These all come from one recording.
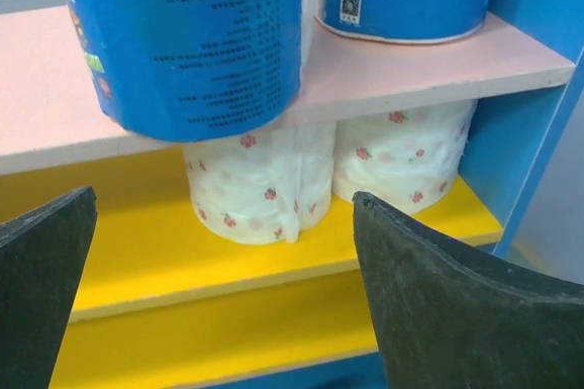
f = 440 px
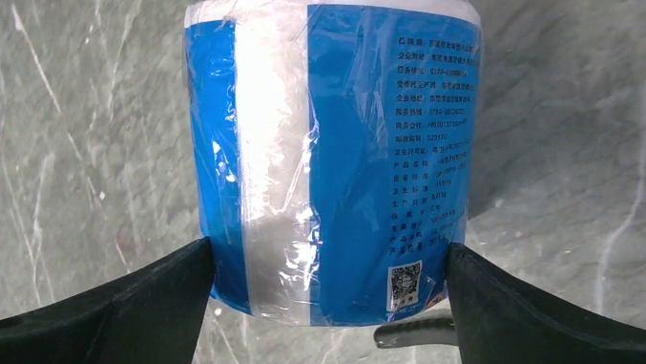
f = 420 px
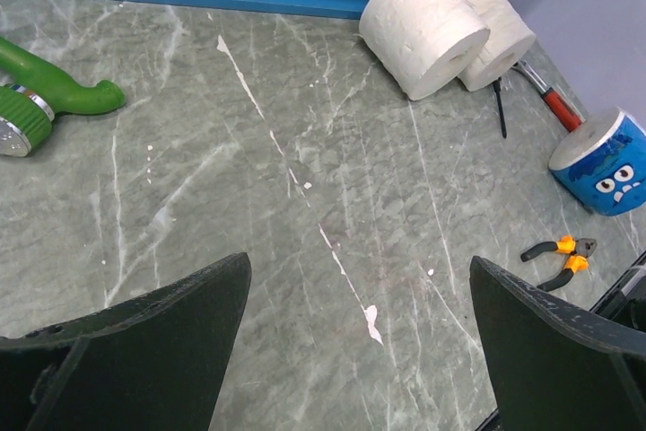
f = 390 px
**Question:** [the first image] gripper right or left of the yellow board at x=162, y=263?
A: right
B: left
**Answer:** A

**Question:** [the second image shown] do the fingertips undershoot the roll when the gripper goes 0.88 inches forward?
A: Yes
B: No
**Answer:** B

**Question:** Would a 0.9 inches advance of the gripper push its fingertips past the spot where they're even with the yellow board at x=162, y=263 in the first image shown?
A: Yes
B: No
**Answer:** B

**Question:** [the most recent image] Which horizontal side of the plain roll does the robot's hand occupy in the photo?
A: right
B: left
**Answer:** B

